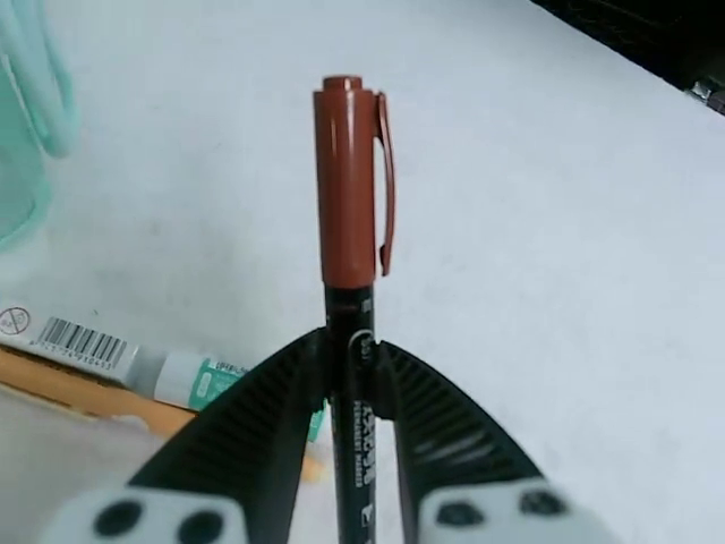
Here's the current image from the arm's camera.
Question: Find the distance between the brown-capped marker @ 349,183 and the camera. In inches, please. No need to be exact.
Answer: It's 4 inches away.

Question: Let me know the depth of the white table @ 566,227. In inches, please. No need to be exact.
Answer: The white table @ 566,227 sits about 11 inches away.

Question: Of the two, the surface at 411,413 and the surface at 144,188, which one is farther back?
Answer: The surface at 144,188 is farther.

